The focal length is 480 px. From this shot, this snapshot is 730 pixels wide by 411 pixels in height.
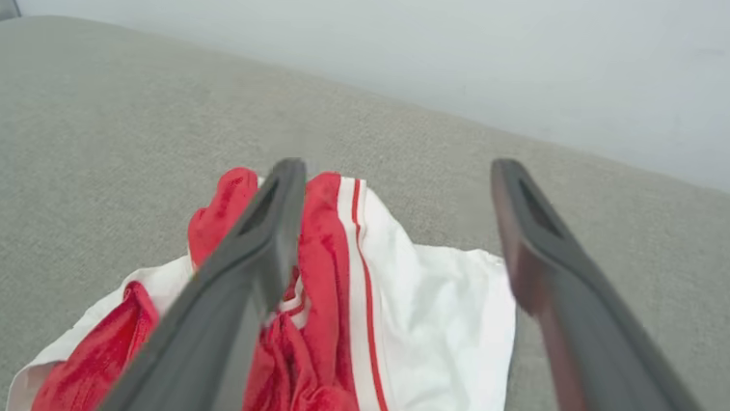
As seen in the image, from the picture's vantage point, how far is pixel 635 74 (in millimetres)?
541

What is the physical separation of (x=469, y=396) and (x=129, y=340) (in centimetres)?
17.4

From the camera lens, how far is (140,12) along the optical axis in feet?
2.762

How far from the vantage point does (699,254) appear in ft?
1.128

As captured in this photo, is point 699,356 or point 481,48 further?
point 481,48

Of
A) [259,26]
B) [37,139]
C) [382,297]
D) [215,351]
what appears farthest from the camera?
[259,26]

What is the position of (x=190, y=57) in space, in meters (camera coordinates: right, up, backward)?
(-0.208, 0.177, -0.556)

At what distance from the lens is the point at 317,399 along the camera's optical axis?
21.5cm

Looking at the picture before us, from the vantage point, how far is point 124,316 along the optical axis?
255 mm

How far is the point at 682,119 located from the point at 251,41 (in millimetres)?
646

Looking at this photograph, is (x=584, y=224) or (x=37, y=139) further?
(x=37, y=139)

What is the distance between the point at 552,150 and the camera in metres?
0.445

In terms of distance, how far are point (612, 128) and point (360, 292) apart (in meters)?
0.488

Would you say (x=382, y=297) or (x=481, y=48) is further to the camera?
(x=481, y=48)

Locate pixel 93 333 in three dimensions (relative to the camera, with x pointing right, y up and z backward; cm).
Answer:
(-13.3, -6.2, -24.7)

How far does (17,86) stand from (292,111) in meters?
0.284

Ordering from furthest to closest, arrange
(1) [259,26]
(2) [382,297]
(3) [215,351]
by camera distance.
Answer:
(1) [259,26] > (2) [382,297] > (3) [215,351]

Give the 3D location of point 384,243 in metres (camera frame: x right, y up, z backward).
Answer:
(0.012, -0.023, -0.296)

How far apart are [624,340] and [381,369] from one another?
20.2cm

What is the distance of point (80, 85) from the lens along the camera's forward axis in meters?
0.483

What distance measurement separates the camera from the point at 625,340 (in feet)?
0.218

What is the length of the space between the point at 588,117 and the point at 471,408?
47.9 centimetres

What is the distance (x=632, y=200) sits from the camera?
38.7 centimetres
